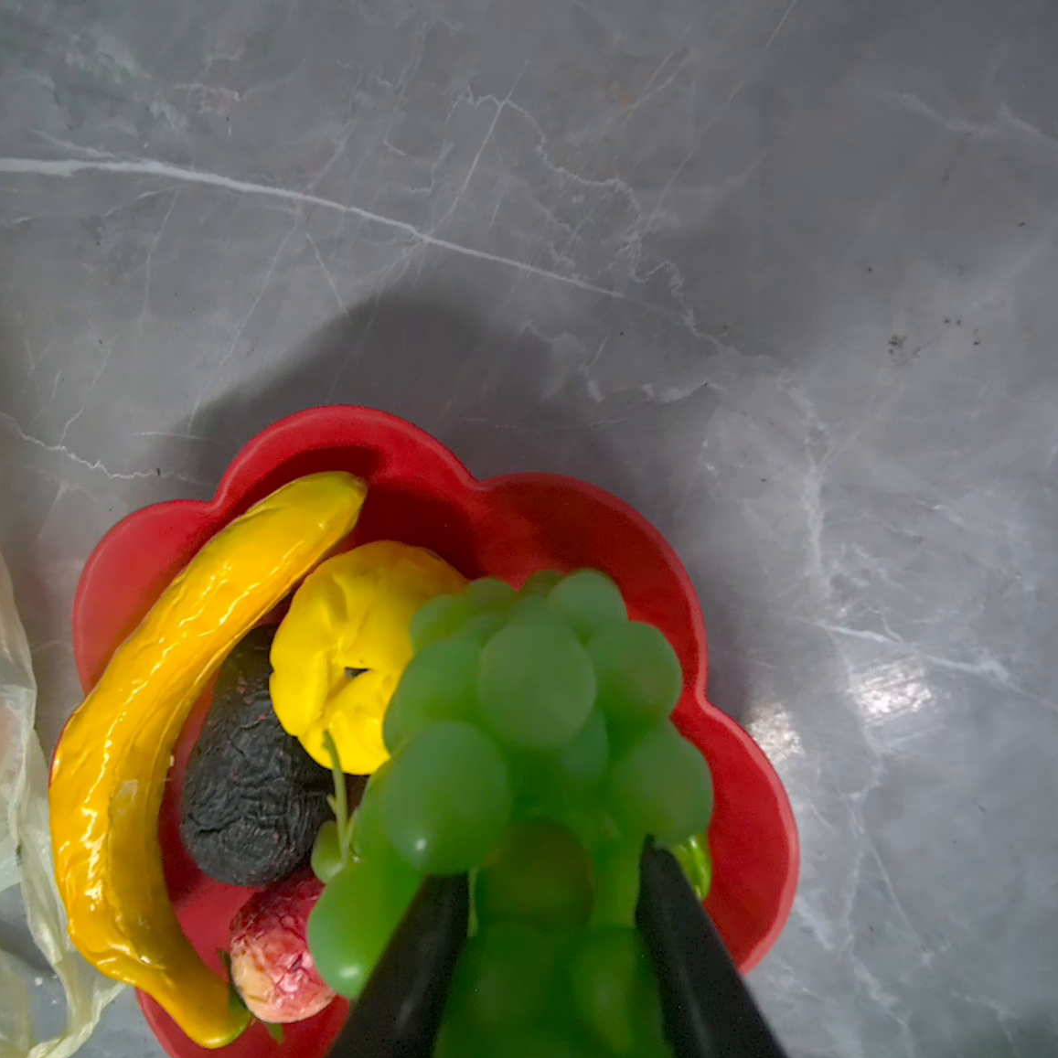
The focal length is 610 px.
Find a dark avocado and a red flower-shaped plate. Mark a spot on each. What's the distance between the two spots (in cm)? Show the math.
Dark avocado: at (257, 786), depth ~ 20.6 cm
Red flower-shaped plate: at (507, 528), depth ~ 18.7 cm
Difference across the image ~ 11.8 cm
Depth difference = 20.6 - 18.7 = 1.9 cm
Straight-line distance = sqrt(difference across the image**2 + depth difference**2) = sqrt(11.8**2 + 1.9**2) = 12.0 cm
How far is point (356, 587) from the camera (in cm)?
17.8
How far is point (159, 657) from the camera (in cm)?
19.1
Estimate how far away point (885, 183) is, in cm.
19.1
